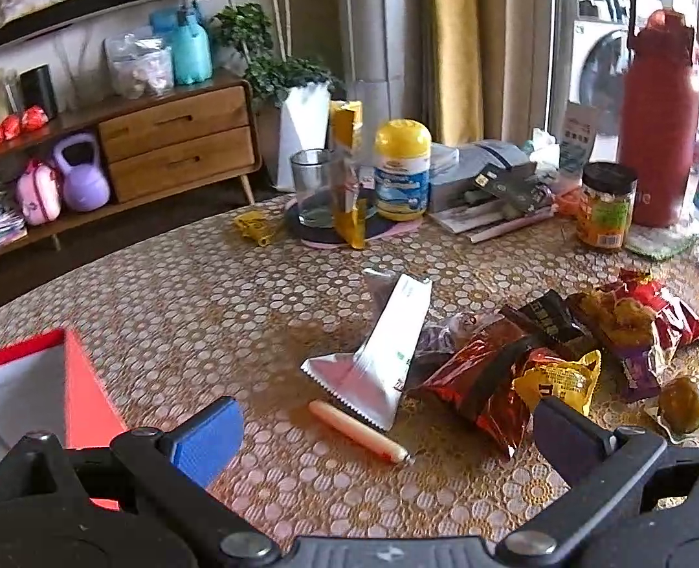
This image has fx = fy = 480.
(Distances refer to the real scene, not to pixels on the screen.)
distance from the spot at pixel (48, 96) to the spot at pixel (67, 119) - 0.16 m.
true distance the spot at pixel (495, 147) to the spot at pixel (390, 508) - 0.49 m.
farther target (the spot at pixel (67, 119), the spot at pixel (390, 508)) - The spot at pixel (67, 119).
closer to viewer the spot at pixel (495, 147) vs the spot at pixel (607, 33) - The spot at pixel (495, 147).
depth at the spot at pixel (11, 90) - 1.36 m.
